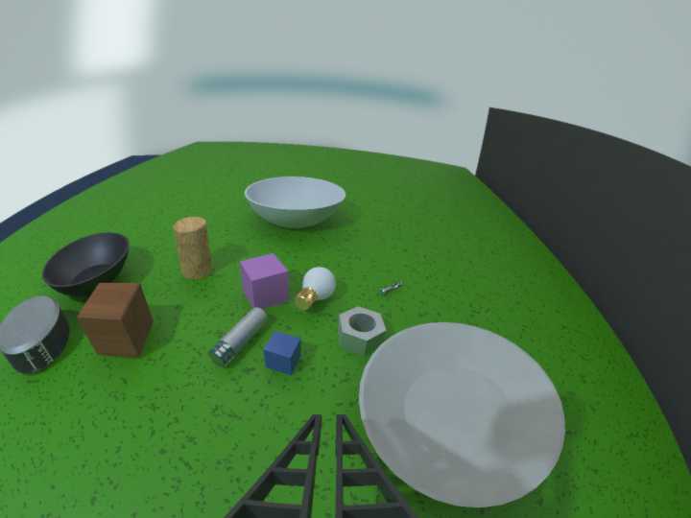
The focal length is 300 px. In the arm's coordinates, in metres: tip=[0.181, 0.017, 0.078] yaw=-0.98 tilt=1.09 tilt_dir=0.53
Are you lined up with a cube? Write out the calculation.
Cube: at (282, 352)
Going straight down, the gripper lands at: (323, 463)
Offset right in the picture ≈ -0.034 m
Offset up in the picture ≈ 0.080 m
Picture right, in the arm's axes = (cos(yaw), sin(yaw)) = (cos(-0.98), sin(-0.98)) = (0.557, -0.830)
Picture up, in the arm's axes = (-sin(yaw), cos(yaw)) = (0.830, 0.557)
Move = offset right × picture right + offset up × picture up = -0.034 × (0.557, -0.830) + 0.080 × (0.830, 0.557) = (0.047, 0.073) m
New position = tip + move = (0.181, 0.017) + (0.047, 0.073) = (0.228, 0.090) m
Distance to move = √(0.047² + 0.073²) = 0.087 m
Lined up (within 0.02 m)? 0.087 ≥ 0.02, so no
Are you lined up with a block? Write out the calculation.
Block: at (117, 319)
Going straight down, the gripper lands at: (323, 463)
Offset right in the picture ≈ -0.170 m
Offset up in the picture ≈ 0.067 m
Picture right, in the arm's axes = (cos(yaw), sin(yaw)) = (cos(-0.98), sin(-0.98)) = (0.557, -0.830)
Picture up, in the arm's axes = (-sin(yaw), cos(yaw)) = (0.830, 0.557)
Move = offset right × picture right + offset up × picture up = -0.170 × (0.557, -0.830) + 0.067 × (0.830, 0.557) = (-0.039, 0.178) m
New position = tip + move = (0.181, 0.017) + (-0.039, 0.178) = (0.142, 0.195) m
Distance to move = √((-0.039)² + 0.178²) = 0.182 m
Lined up (within 0.02 m)? 0.182 ≥ 0.02, so no
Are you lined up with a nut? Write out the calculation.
Nut: at (362, 322)
Going straight down, the gripper lands at: (323, 463)
Offset right in the picture ≈ 0.032 m
Offset up in the picture ≈ 0.134 m
Picture right, in the arm's axes = (cos(yaw), sin(yaw)) = (cos(-0.98), sin(-0.98)) = (0.557, -0.830)
Picture up, in the arm's axes = (-sin(yaw), cos(yaw)) = (0.830, 0.557)
Move = offset right × picture right + offset up × picture up = 0.032 × (0.557, -0.830) + 0.134 × (0.830, 0.557) = (0.129, 0.048) m
New position = tip + move = (0.181, 0.017) + (0.129, 0.048) = (0.310, 0.065) m
Distance to move = √(0.129² + 0.048²) = 0.138 m
Lined up (within 0.02 m)? 0.138 ≥ 0.02, so no
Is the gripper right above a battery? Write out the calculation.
Battery: at (237, 337)
Going straight down, the gripper lands at: (323, 463)
Offset right in the picture ≈ -0.076 m
Offset up in the picture ≈ 0.097 m
Picture right, in the arm's axes = (cos(yaw), sin(yaw)) = (cos(-0.98), sin(-0.98)) = (0.557, -0.830)
Picture up, in the arm's axes = (-sin(yaw), cos(yaw)) = (0.830, 0.557)
Move = offset right × picture right + offset up × picture up = -0.076 × (0.557, -0.830) + 0.097 × (0.830, 0.557) = (0.038, 0.117) m
New position = tip + move = (0.181, 0.017) + (0.038, 0.117) = (0.219, 0.134) m
Distance to move = √(0.038² + 0.117²) = 0.123 m
Lined up (within 0.02 m)? 0.123 ≥ 0.02, so no
